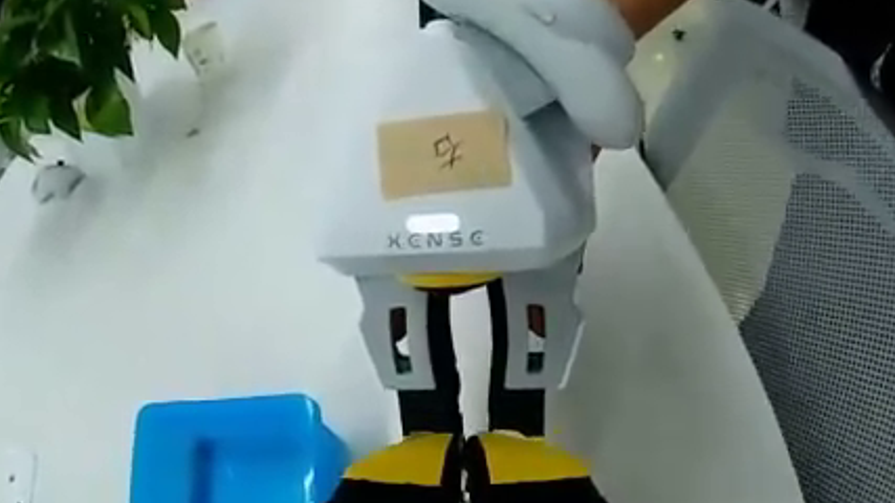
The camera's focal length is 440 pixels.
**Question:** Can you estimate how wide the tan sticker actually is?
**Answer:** 0.6 inches

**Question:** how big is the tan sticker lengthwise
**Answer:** 1.0 inches

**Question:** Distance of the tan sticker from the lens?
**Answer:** 3.3 inches

